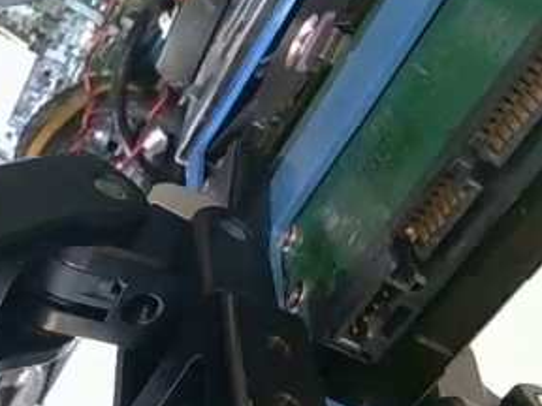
1. What's the distance to the spot at (x=533, y=91) from the camera position (mm)?
approx. 93 millimetres
2. Using depth, how far is the spot at (x=463, y=356) from the spot at (x=194, y=333) (mm)?
approx. 48 millimetres
3. In terms of depth, which comes first from the camera: the spot at (x=463, y=356) or the spot at (x=0, y=106)?
the spot at (x=463, y=356)
4. i need the depth for the spot at (x=350, y=138)
Measure in mm.
approx. 126 millimetres
5. Is the spot at (x=78, y=405) nearer than 200 millimetres to the camera or not? Reply YES or NO.
NO
